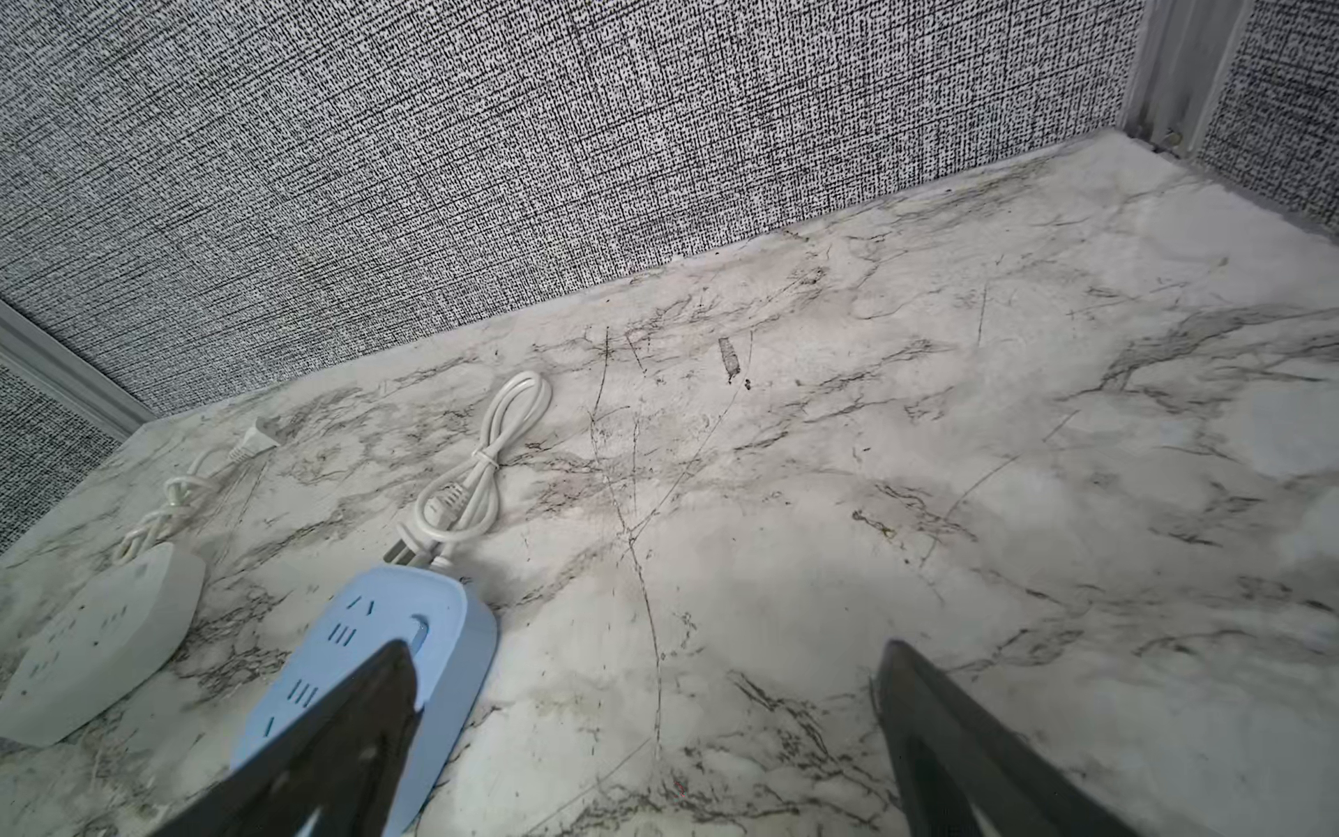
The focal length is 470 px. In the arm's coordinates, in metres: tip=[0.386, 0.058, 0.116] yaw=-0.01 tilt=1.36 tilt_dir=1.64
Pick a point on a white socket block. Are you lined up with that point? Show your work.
White socket block: at (104, 643)
Where the gripper would land, going straight down: (751, 800)
Error right in the image ~ -0.380 m
Error up in the image ~ 0.096 m
Image right, in the arm's axes = (cos(yaw), sin(yaw)) = (cos(-0.01), sin(-0.01)) = (1.000, -0.010)
Image up, in the arm's axes = (-sin(yaw), cos(yaw)) = (0.010, 1.000)
Move = error right * image right + error up * image up = -0.380 * (1.000, -0.010) + 0.096 * (0.010, 1.000) = (-0.379, 0.100) m
New position = tip + move = (0.386, 0.058) + (-0.379, 0.100) = (0.007, 0.158) m
Distance to move = sqrt((-0.379)**2 + 0.100**2) = 0.392 m
Lined up (within 0.02 m)? 0.392 >= 0.02, so no
